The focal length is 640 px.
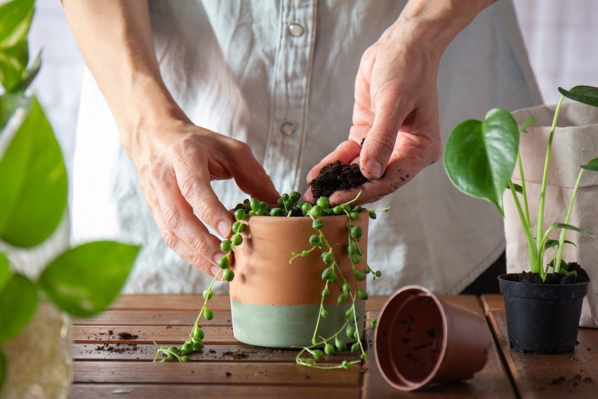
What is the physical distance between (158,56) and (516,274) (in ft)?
2.73

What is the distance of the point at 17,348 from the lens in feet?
1.39

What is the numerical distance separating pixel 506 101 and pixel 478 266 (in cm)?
36

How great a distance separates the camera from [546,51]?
10.2ft

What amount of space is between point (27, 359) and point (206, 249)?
41cm

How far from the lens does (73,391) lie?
0.62 metres

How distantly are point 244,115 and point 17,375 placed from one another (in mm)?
862

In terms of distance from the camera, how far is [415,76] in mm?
899

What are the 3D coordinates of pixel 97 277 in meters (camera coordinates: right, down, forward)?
(-0.10, 0.04, 0.32)

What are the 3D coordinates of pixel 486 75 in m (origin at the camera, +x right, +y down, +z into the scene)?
(0.39, -0.26, 1.34)

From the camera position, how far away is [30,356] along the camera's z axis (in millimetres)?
428

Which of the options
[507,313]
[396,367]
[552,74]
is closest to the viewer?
[396,367]

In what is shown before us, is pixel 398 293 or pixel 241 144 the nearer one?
pixel 398 293

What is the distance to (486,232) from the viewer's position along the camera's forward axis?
1.35 metres

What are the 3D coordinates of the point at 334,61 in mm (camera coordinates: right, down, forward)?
(68, -264, 1219)

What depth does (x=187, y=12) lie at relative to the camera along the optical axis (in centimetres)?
124

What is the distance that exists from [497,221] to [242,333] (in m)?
0.77

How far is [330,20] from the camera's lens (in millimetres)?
1208

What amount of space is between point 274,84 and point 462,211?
477 millimetres

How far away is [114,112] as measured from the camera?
1.07m

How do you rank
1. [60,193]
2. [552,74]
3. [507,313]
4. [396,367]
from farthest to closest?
[552,74], [507,313], [396,367], [60,193]

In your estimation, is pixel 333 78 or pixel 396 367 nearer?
pixel 396 367

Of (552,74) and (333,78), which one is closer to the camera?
(333,78)
